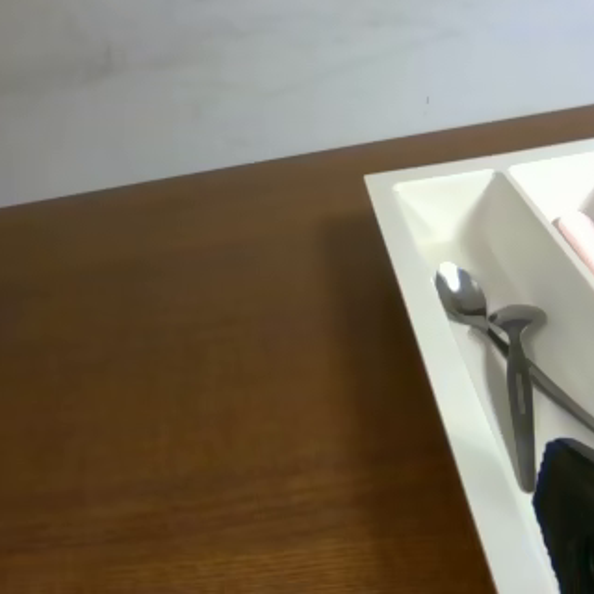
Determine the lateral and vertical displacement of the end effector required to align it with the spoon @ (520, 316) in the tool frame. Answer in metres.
It's 0.154 m right and 0.111 m down.
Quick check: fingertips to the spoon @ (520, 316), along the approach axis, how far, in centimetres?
Still 23.0 cm.
